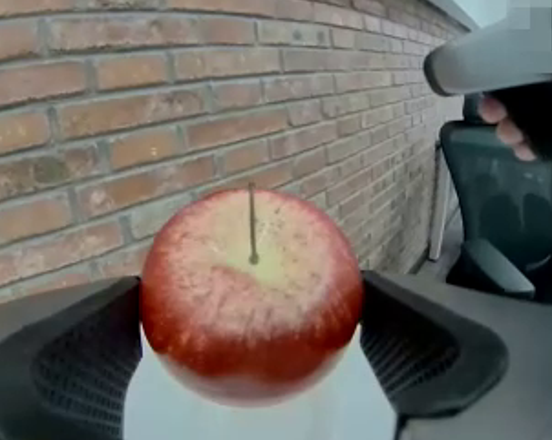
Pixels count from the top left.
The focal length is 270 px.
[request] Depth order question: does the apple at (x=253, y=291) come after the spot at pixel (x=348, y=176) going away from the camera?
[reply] Nope.
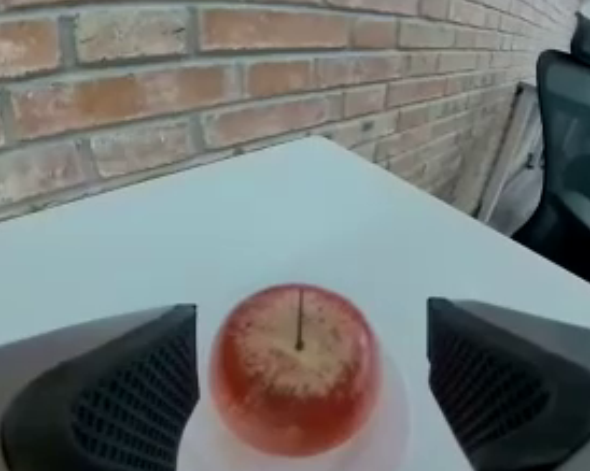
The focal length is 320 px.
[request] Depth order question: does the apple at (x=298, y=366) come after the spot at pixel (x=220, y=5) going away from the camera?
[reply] Nope.
